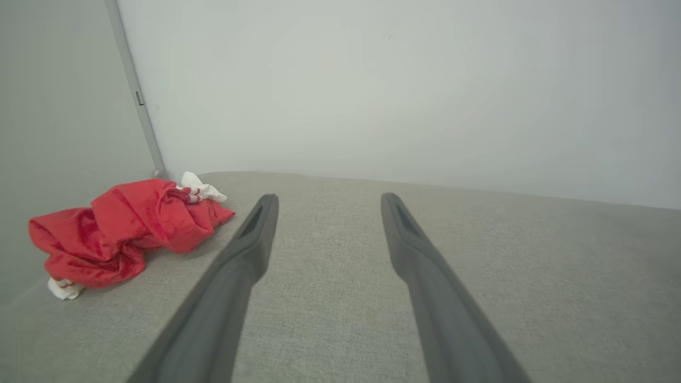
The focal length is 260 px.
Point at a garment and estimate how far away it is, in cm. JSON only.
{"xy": [122, 228], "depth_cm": 26.2}
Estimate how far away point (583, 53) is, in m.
0.508
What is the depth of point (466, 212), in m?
0.385
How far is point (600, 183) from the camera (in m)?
0.612
